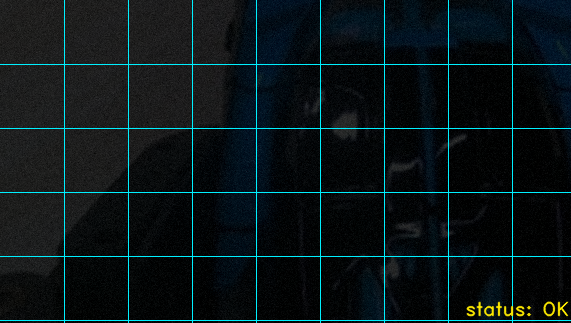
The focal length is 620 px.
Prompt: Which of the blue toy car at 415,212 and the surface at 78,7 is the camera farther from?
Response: Between the surface at 78,7 and the blue toy car at 415,212, the one that lies farther from the camera is the surface at 78,7.

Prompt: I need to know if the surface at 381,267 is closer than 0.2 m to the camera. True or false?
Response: true

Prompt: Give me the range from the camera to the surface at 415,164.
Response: From the viewpoint of this photo, the surface at 415,164 is 0.076 m away.

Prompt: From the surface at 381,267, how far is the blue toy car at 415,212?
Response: The segment joining the surface at 381,267 and the blue toy car at 415,212 has a length of 0.008 m.

